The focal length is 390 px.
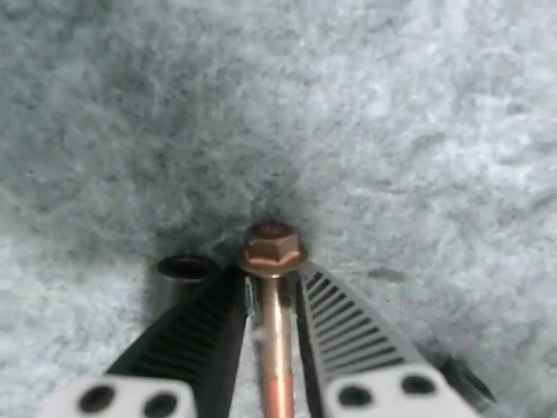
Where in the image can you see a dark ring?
[184, 267]

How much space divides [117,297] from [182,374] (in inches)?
1.79

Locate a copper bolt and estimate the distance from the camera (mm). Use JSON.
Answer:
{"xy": [271, 300], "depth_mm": 113}

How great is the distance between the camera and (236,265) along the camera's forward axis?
115 millimetres

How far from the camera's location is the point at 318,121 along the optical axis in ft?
0.351

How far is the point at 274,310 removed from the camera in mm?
114

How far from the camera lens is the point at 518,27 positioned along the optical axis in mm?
103

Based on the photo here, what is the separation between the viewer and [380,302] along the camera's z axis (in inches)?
4.92

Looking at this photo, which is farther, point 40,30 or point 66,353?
point 66,353

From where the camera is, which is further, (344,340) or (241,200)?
(241,200)

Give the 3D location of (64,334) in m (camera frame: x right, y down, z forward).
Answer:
(-0.065, 0.039, 0.120)

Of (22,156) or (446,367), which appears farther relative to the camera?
(446,367)

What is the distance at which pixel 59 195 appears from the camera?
10.9cm

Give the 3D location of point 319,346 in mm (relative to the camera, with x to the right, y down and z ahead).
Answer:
(9, 31, 90)

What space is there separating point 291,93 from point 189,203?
0.136 ft

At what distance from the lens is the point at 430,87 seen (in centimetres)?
10.6

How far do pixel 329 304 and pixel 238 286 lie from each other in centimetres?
2.6

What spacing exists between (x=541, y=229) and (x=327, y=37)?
8.6cm

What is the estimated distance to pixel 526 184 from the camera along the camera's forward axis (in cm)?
11.5
